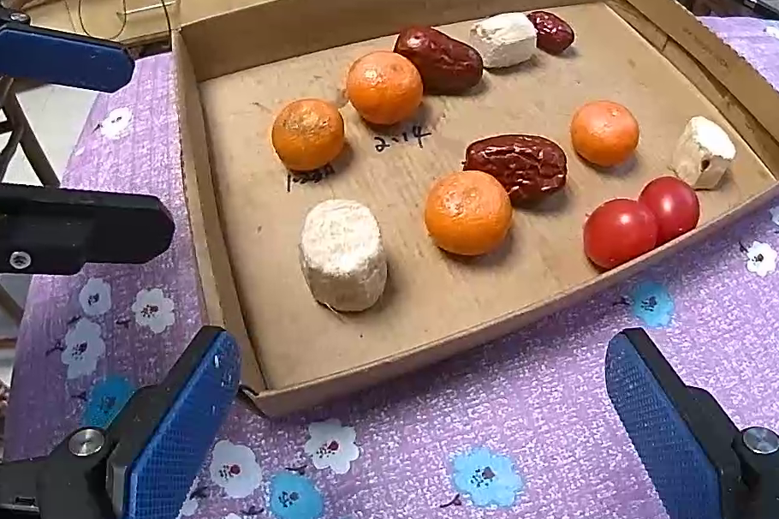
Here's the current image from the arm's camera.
Q1. In this wrist-camera shot, is the box located at (641, 53) to the right or the left of the orange located at (465, 204)?
A) left
B) right
A1. B)

Q2. If the robot picked up the dark date located at (450, 64), which horizontal direction would it need to carry it to reach the box located at (641, 53)?
A) left
B) right
A2. B)

Q3. Compared with 6.7 cm, is the orange located at (465, 204) wider?
A) Yes
B) No
A3. B)

